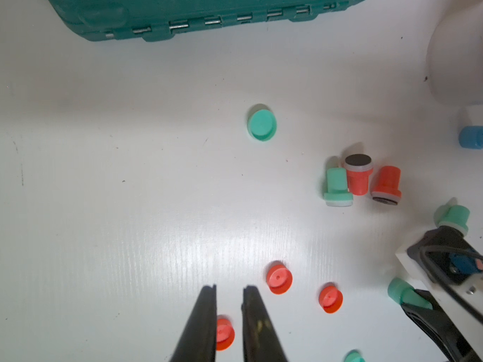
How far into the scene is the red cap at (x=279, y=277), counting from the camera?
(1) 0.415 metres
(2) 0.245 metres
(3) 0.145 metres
(2)
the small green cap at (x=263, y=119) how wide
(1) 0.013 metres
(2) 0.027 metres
(2)
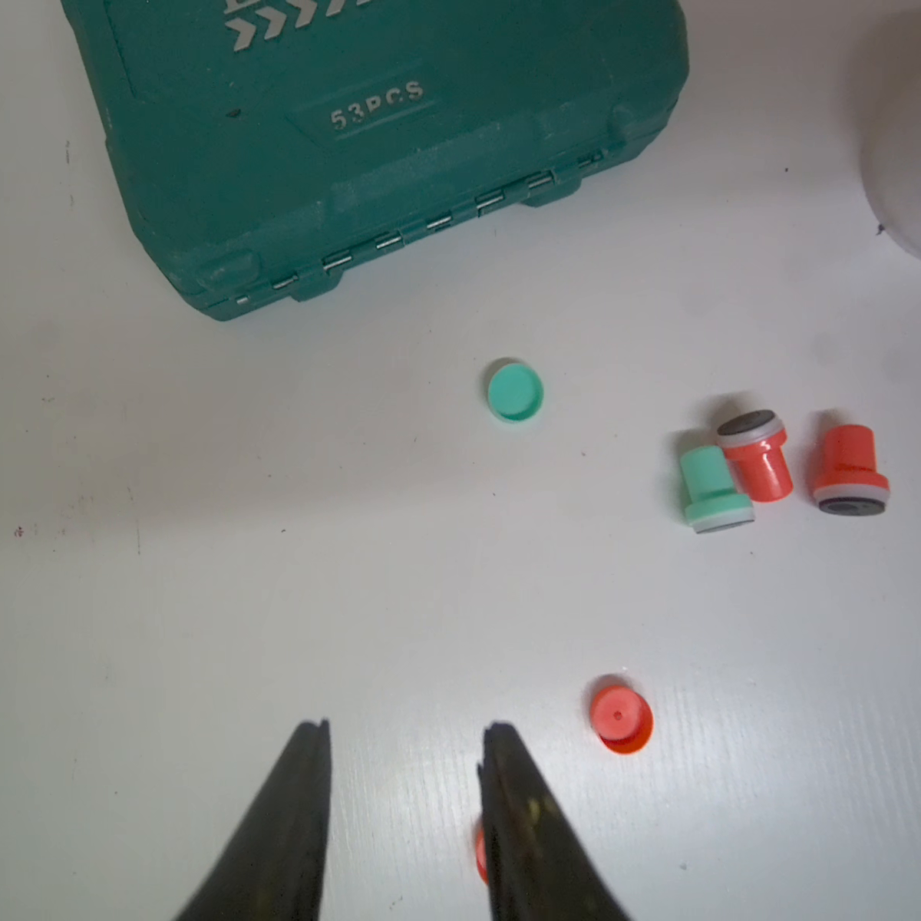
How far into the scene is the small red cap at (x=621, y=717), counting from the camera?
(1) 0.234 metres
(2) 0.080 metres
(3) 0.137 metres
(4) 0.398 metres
(1)
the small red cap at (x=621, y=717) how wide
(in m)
0.026 metres
